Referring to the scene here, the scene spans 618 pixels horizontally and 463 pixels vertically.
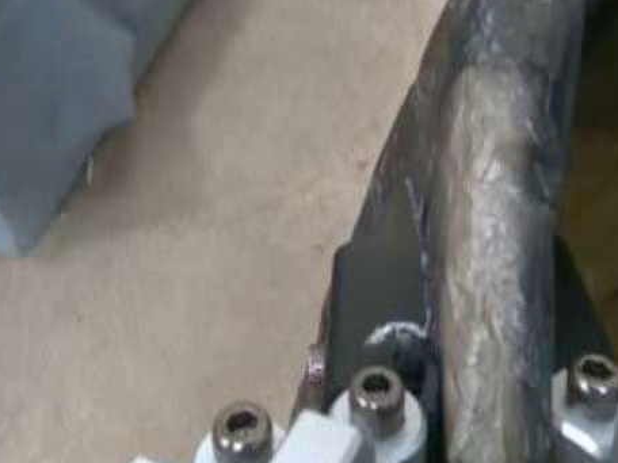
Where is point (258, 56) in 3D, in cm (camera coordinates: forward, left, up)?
(76.8, 5.5, 14.9)

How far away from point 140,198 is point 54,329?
0.414 ft

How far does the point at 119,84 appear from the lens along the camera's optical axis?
0.506 metres

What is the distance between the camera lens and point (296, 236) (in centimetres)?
63.8

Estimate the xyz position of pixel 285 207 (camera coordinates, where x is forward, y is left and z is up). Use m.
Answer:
(0.656, 0.021, 0.017)

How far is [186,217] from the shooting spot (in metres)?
0.652

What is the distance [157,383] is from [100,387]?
1.82 inches

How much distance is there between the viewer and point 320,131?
0.706m

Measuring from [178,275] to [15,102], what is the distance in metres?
0.195

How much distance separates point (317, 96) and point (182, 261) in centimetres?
21.2

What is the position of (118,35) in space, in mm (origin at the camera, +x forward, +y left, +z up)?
(524, 144, 112)

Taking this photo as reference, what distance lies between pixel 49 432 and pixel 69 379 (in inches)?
1.46

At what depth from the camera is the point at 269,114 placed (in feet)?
2.360

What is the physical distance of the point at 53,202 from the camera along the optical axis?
0.635 metres

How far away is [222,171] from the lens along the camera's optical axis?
0.680 m

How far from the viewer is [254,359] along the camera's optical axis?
0.574 meters

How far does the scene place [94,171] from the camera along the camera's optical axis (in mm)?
682
